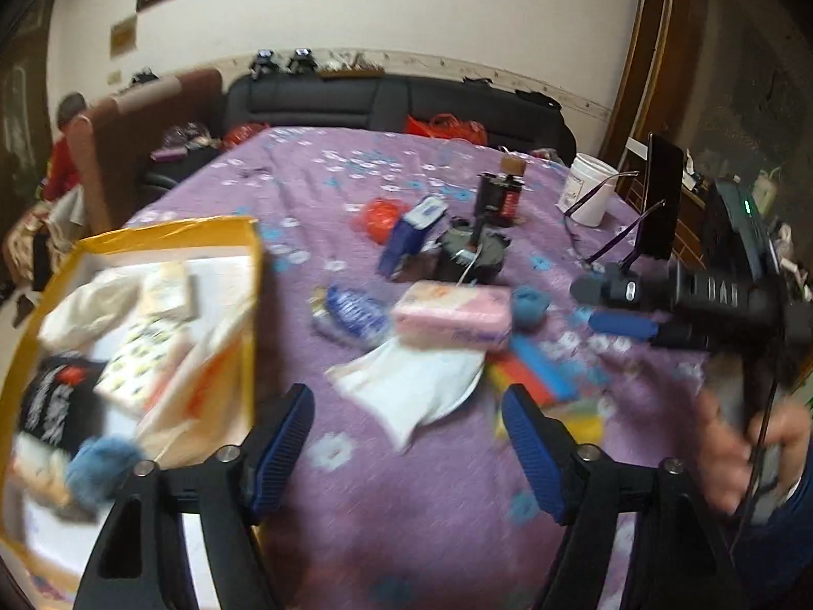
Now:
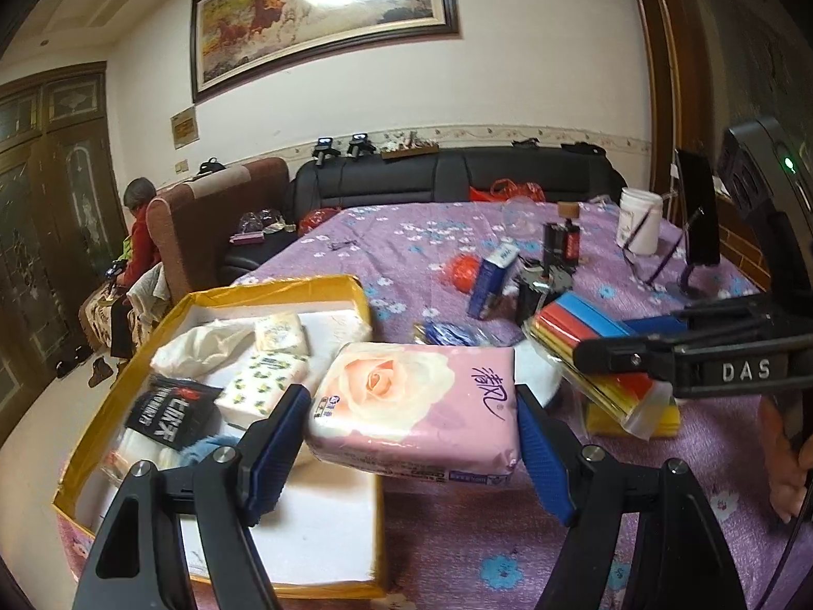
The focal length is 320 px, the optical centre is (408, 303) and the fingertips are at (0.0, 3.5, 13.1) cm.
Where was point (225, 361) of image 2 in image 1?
[111, 324]
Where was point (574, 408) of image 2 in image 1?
[486, 406]
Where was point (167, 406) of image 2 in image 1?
[50, 399]
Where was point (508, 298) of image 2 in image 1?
[427, 255]
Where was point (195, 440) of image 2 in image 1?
[81, 438]
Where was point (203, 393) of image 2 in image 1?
[89, 371]
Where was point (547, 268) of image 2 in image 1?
[477, 233]
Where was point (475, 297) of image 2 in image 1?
[389, 255]
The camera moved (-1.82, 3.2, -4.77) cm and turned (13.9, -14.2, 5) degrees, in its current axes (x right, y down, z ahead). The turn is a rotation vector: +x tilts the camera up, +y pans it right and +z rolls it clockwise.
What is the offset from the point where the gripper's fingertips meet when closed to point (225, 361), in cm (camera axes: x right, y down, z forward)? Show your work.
Match in image 1: (111, 324)
Lens distortion: noticeable, but triangulation still works here
Corrected for the turn = (111, 324) rotated by (-13.9, 14.2, -5) degrees = (228, 415)
Shift in y = 415 - 361 = 54 px
Pixels from centre = 415 - 303 = 112 px
Depth = (focal length * move down - pixels from centre * move ahead) / shift = (320 * 3.2 - 112 * (-4.77)) / 54 = (1024 - (-534.24)) / 54 = 1558.24 / 54 = 28.9 cm
Right of the camera ≈ -19.0 cm
Down from the camera ≈ 6.0 cm
Offset = (right, down, depth) - fingertips = (-19.0, 6.0, 28.9) - (0.0, 3.5, 13.1) = (-19.0, 2.5, 15.8) cm
Is that point where the fingertips would close? no
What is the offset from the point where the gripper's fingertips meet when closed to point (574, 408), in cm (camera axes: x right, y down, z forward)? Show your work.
Match in image 1: (486, 406)
Lens distortion: too large to triangulate
Depth by eye ≈ 21.6 cm
Right of the camera ≈ 12.9 cm
Down from the camera ≈ 8.2 cm
Offset = (right, down, depth) - fingertips = (12.9, 8.2, 21.6) - (0.0, 3.5, 13.1) = (12.9, 4.7, 8.5) cm
Is that point where the fingertips would close? no
